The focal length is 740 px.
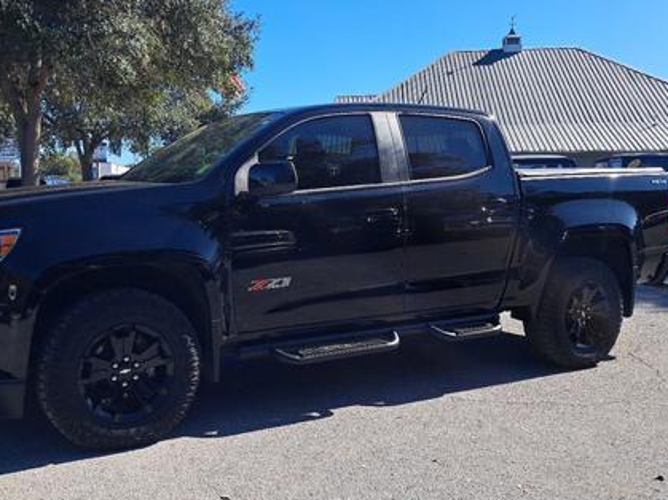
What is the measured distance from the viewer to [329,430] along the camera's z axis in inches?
179

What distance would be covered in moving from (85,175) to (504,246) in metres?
42.7

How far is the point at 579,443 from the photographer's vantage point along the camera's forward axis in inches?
175

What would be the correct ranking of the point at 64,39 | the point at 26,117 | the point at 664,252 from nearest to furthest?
the point at 664,252 → the point at 64,39 → the point at 26,117

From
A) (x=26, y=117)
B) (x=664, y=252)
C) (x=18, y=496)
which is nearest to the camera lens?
(x=18, y=496)

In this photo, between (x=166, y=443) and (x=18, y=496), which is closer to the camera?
(x=18, y=496)

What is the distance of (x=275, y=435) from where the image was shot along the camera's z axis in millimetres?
4468

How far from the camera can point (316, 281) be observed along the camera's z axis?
467 cm

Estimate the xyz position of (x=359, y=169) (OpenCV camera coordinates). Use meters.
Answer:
(0.16, -0.53, 4.94)

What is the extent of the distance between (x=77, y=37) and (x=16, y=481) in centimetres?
1352

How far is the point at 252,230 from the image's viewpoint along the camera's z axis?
174 inches

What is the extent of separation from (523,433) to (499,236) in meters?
1.51

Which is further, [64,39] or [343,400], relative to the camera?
[64,39]

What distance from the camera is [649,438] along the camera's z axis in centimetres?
456

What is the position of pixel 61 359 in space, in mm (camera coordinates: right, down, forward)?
(-1450, 581, 3850)

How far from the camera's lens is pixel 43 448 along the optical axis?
13.6 feet

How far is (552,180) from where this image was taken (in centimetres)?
575

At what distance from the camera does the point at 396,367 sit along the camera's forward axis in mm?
6049

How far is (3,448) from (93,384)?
2.30 feet

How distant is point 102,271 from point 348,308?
63.5 inches

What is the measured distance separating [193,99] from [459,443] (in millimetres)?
24153

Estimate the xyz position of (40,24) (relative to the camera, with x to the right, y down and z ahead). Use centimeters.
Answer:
(-608, -468, 1513)

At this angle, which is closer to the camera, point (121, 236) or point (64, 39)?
point (121, 236)
